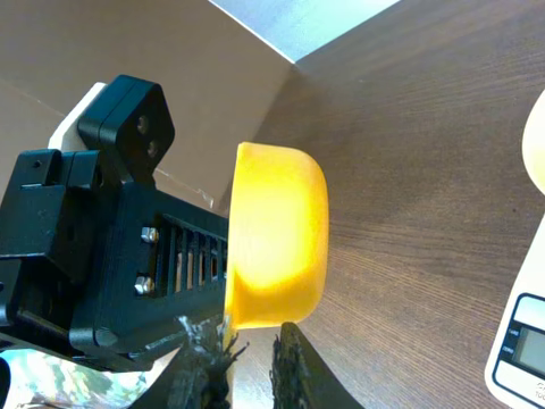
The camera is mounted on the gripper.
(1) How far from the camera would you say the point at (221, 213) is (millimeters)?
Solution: about 833 mm
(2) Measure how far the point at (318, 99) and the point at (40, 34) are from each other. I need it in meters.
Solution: about 0.594 m
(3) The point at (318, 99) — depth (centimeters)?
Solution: about 69.6 cm
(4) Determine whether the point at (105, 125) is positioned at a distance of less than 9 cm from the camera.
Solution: no
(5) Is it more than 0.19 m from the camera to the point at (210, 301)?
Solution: no
